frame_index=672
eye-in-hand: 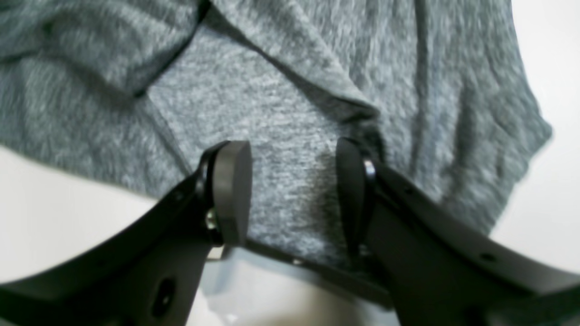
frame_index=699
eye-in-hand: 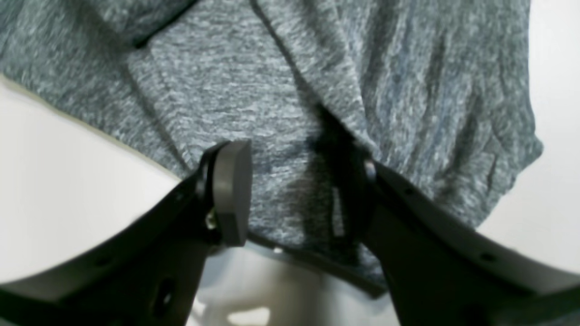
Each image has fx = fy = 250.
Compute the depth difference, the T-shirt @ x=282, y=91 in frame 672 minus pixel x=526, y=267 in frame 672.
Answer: The gap is 84 millimeters.
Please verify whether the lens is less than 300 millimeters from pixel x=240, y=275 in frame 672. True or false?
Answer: true
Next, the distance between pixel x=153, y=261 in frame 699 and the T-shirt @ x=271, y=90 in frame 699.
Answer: Close to 83 millimeters.
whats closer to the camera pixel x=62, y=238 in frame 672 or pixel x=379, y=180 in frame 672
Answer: It's pixel x=379, y=180 in frame 672.
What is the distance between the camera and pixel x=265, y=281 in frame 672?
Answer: Looks like 127 millimeters.
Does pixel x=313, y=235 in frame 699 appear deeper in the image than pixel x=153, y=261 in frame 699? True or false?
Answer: true
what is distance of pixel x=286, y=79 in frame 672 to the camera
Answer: Around 133 millimeters.
